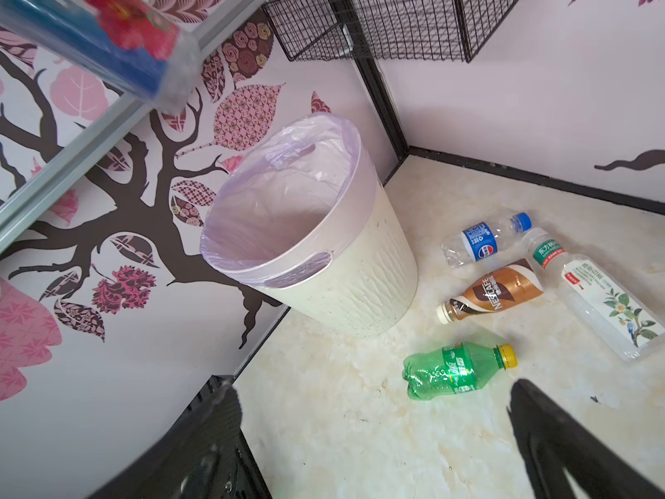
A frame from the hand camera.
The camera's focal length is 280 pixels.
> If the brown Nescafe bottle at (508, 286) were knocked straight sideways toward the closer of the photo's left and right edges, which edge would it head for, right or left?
right
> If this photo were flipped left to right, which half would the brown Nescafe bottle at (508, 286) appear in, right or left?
left
